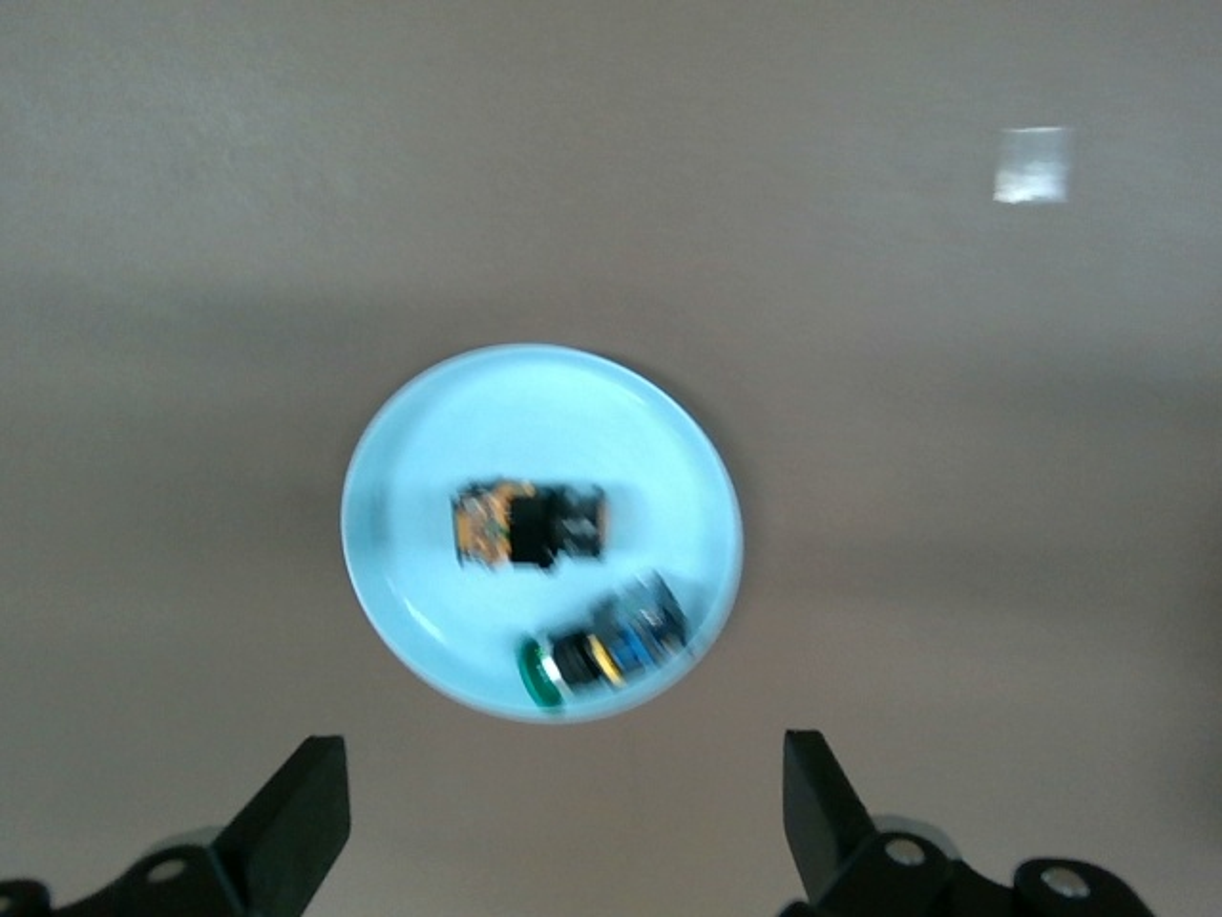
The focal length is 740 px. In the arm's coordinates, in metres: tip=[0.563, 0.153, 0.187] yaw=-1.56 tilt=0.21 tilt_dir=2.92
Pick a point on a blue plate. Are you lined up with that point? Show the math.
Blue plate: pixel (537, 411)
Where the gripper would land: (615, 476)
Offset right in the image: about -0.036 m
Offset up in the image: about 0.032 m
Image right, in the arm's axes = (cos(yaw), sin(yaw)) = (cos(-1.56), sin(-1.56)) = (0.011, -1.000)
Image up, in the arm's axes = (-sin(yaw), cos(yaw)) = (1.000, 0.011)
Move = offset right * image right + offset up * image up = -0.036 * (0.011, -1.000) + 0.032 * (1.000, 0.011) = (0.032, 0.036) m
New position = tip + move = (0.563, 0.153) + (0.032, 0.036) = (0.595, 0.189) m
Length of the move = sqrt(0.032^2 + 0.036^2) = 0.048 m
Lined up (within 0.02 m)? 0.048 >= 0.02, so no
